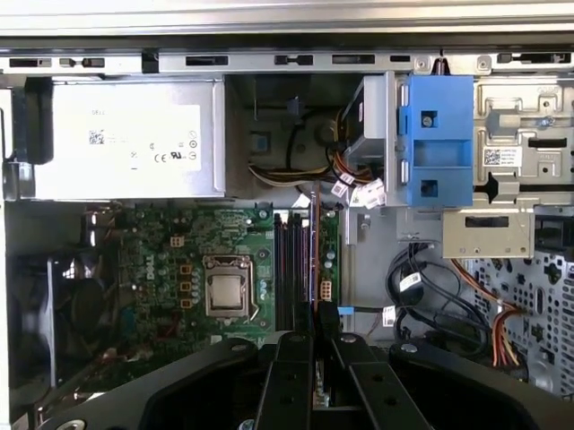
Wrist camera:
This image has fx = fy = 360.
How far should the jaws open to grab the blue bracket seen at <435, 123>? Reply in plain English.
The true width of the blue bracket seen at <435, 123> is 41 mm.

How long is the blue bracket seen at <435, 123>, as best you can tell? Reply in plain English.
The overall length of the blue bracket seen at <435, 123> works out to 82 mm.

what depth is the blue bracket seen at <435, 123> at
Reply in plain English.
The estimated depth of the blue bracket seen at <435, 123> from the camera is 223 mm.

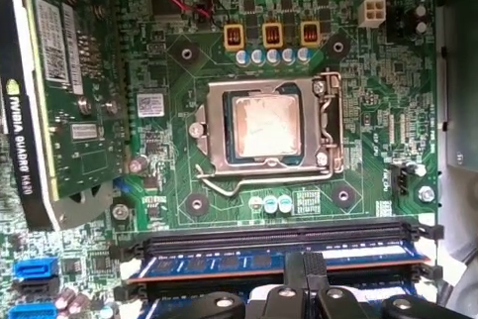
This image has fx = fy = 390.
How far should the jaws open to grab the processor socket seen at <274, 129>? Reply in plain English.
The true width of the processor socket seen at <274, 129> is 51 mm.

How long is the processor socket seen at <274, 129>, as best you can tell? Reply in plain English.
The overall length of the processor socket seen at <274, 129> works out to 73 mm.

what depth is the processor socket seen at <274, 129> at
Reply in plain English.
The estimated depth of the processor socket seen at <274, 129> from the camera is 193 mm.

